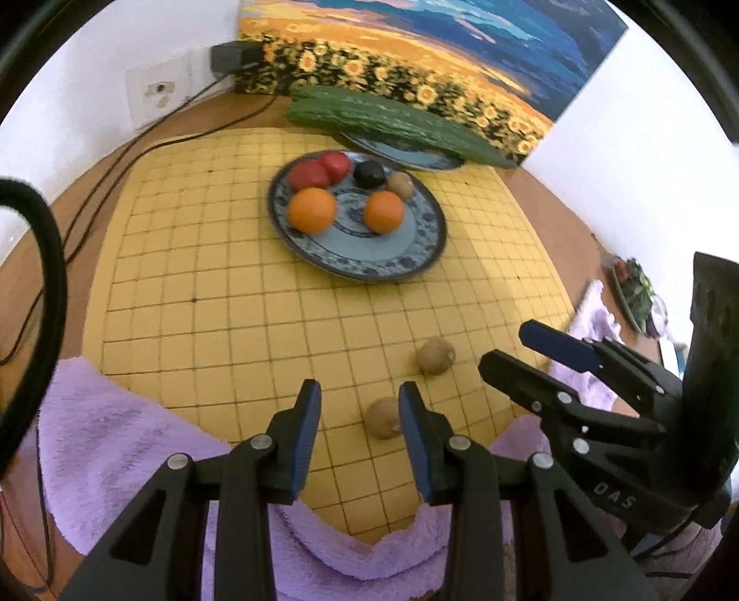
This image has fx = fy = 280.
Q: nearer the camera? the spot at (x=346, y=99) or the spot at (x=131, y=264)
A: the spot at (x=131, y=264)
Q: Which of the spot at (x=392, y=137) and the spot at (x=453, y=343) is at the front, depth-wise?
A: the spot at (x=453, y=343)
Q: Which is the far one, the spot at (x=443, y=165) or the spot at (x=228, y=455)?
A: the spot at (x=443, y=165)
